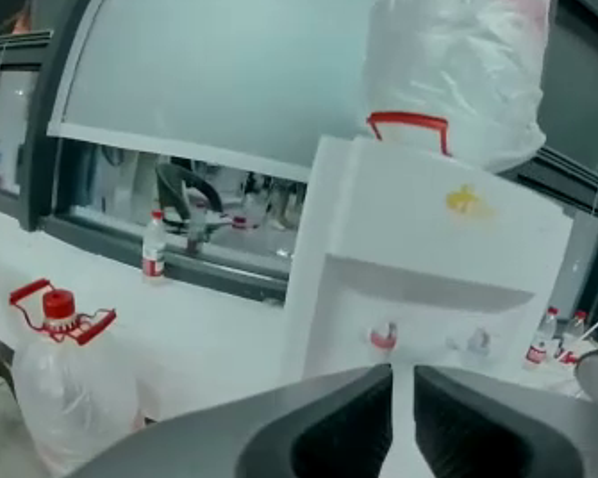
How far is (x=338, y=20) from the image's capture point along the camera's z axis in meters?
0.744

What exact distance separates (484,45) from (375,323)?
0.338 m

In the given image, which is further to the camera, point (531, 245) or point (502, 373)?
point (502, 373)

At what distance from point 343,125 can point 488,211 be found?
705 mm

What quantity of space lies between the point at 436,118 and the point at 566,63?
1.222m

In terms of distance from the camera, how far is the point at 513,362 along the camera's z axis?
0.809ft

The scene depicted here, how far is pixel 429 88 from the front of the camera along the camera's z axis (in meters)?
0.252

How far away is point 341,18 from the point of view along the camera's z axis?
740 millimetres

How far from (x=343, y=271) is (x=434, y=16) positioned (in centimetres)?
31.2

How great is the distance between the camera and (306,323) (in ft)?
0.814

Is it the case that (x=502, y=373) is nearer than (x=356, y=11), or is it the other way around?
(x=502, y=373)

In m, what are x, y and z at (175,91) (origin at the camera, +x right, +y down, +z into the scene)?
(-0.439, -0.476, 0.871)

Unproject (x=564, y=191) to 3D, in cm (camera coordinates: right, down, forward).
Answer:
(96.6, -18.3, 66.5)

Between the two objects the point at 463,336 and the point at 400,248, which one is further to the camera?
the point at 463,336

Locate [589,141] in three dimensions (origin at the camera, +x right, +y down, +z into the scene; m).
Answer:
(1.297, -0.477, 0.715)

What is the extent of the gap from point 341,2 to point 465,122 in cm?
81.2

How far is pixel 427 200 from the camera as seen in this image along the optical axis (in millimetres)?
207

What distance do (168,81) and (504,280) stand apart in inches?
42.99

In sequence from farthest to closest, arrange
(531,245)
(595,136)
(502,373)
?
1. (595,136)
2. (502,373)
3. (531,245)

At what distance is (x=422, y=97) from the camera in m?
0.260

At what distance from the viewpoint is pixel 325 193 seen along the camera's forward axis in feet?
0.727

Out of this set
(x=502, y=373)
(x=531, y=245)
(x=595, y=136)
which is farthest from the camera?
(x=595, y=136)

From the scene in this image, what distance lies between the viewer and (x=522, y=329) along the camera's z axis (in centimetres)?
24.1
